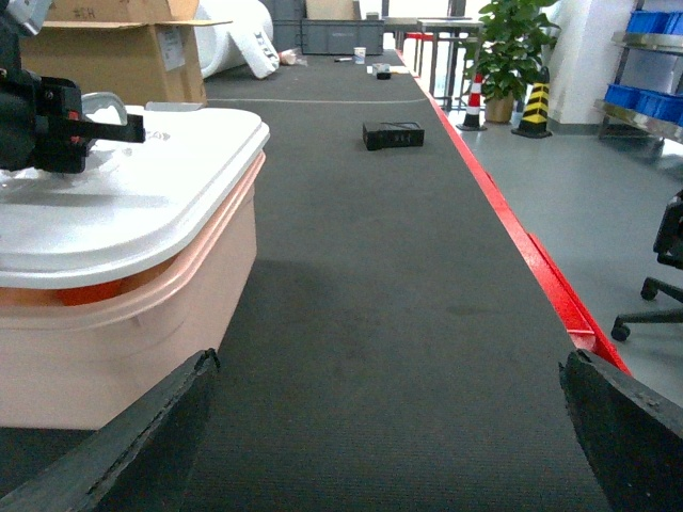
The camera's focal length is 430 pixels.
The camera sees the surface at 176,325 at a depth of 29.1 centimetres.
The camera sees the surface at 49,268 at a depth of 22.9 centimetres.
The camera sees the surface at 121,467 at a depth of 6.8 centimetres.
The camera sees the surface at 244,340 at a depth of 42.5 centimetres.
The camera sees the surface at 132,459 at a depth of 7.1 centimetres.
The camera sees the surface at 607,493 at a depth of 8.6 centimetres.
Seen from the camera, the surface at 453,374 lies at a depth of 39.0 centimetres.
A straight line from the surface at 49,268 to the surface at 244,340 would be 21.7 centimetres long.
